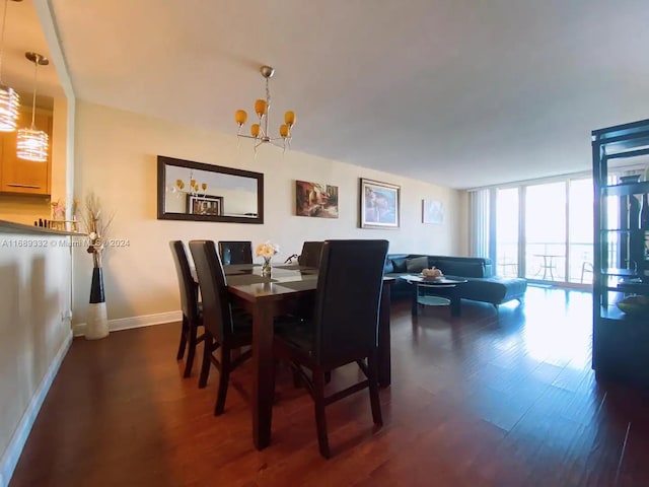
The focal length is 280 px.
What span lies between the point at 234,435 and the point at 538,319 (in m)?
3.79

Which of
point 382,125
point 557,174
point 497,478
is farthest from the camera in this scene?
point 557,174

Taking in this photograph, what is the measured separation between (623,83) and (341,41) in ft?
8.59

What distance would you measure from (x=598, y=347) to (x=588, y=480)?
1.29 meters

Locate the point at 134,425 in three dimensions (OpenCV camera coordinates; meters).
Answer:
(-1.04, 0.99, 1.51)

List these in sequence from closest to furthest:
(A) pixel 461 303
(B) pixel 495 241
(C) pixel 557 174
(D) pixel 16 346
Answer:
(D) pixel 16 346
(A) pixel 461 303
(C) pixel 557 174
(B) pixel 495 241

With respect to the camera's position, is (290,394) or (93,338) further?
(93,338)

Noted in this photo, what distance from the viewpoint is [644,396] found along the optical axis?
177 cm

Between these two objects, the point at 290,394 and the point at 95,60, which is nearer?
the point at 290,394

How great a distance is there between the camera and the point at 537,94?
2682 mm

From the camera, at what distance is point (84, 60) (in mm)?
2244

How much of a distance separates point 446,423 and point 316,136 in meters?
3.44

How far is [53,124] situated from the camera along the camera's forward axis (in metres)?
2.57

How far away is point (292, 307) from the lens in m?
1.52

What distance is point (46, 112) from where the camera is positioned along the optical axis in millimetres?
2764

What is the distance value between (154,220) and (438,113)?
351 cm

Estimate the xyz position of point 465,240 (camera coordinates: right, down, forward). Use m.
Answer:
(3.89, -0.07, 7.61)

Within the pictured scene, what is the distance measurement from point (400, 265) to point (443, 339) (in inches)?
101

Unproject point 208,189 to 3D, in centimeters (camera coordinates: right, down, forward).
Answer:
(-152, -71, 362)

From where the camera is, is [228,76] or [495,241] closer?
[228,76]

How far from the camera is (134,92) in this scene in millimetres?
2725

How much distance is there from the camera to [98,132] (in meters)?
2.97

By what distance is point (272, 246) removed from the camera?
2223mm
